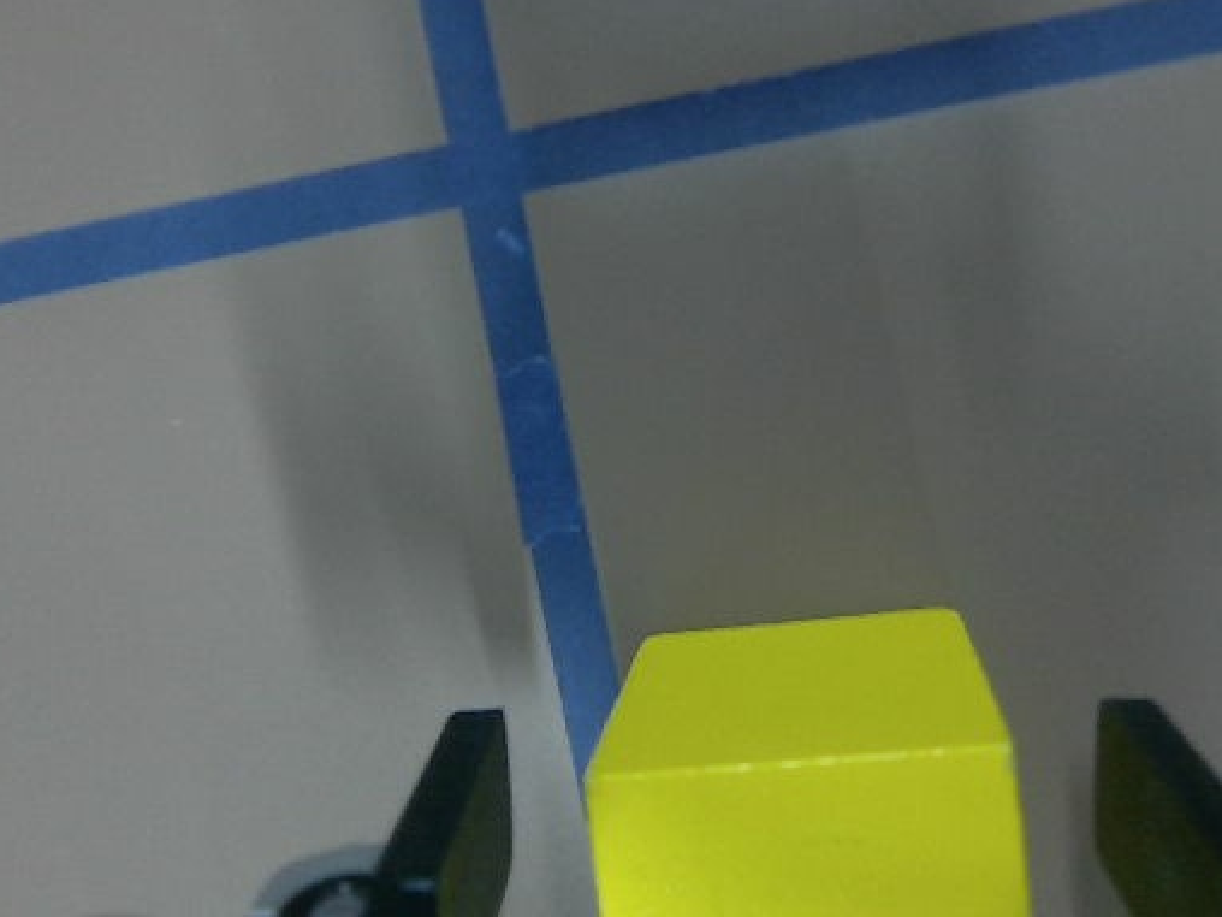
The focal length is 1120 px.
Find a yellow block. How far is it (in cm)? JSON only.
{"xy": [814, 766], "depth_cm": 12.6}
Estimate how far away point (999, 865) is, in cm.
12.4
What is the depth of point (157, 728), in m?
0.185
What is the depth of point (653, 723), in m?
0.143
